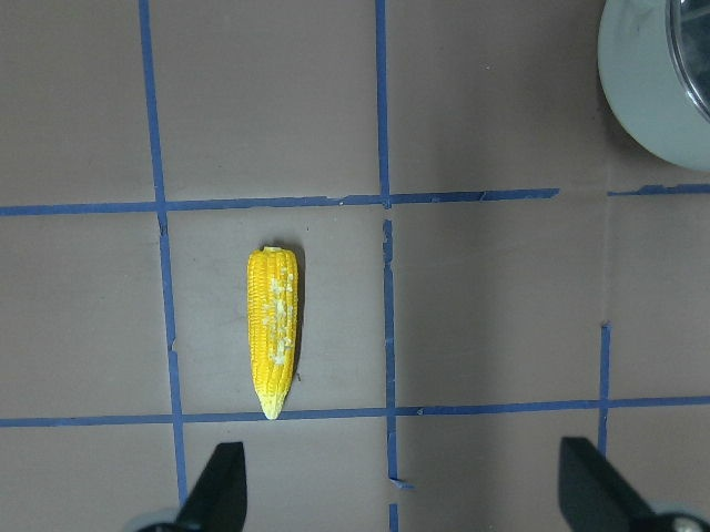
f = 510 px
Query: How far does the spot at x=427, y=307 lie from the point of view of this shot?
Result: 0.557 m.
Query: Estimate depth: the spot at x=658, y=470.
Result: 0.585 m.
Query: What's the depth of the spot at x=314, y=41 in this frame?
Result: 0.518 m.
Query: Say how far the spot at x=314, y=41 is from the spot at x=347, y=204.
Result: 0.166 m.
Query: What's the 3D distance the spot at x=57, y=471 to the spot at x=409, y=31?
Result: 0.616 m.
